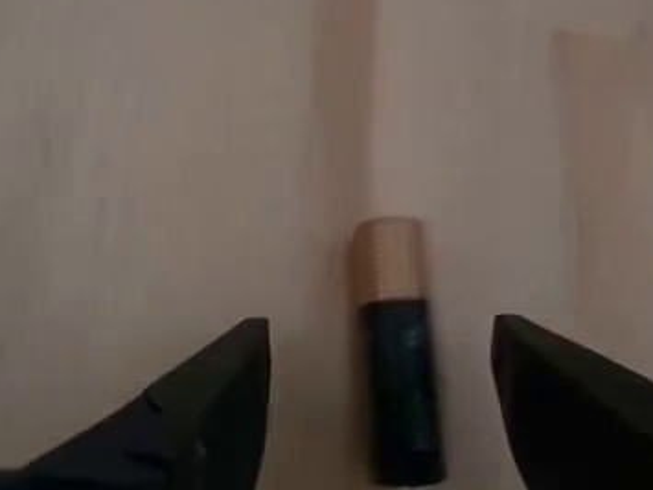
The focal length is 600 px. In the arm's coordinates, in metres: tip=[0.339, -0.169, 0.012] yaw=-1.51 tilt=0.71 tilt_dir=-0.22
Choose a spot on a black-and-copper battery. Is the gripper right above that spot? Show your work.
Black-and-copper battery: at (396, 350)
Spot straight below the gripper: (382, 343)
Offset right in the picture ≈ 0.001 m
Offset up in the picture ≈ -0.001 m
Picture right, in the arm's axes = (cos(yaw), sin(yaw)) = (cos(-1.51), sin(-1.51)) = (0.061, -0.998)
Picture up, in the arm's axes = (-sin(yaw), cos(yaw)) = (0.998, 0.061)
Move = offset right × picture right + offset up × picture up = 0.001 × (0.061, -0.998) + (-0.001) × (0.998, 0.061) = (-0.001, -0.001) m
New position = tip + move = (0.339, -0.169) + (-0.001, -0.001) = (0.338, -0.170) m
Length of the move = √((-0.001)² + (-0.001)²) = 0.001 m
Lined up (within 0.02 m)? 0.001 < 0.02, so yes
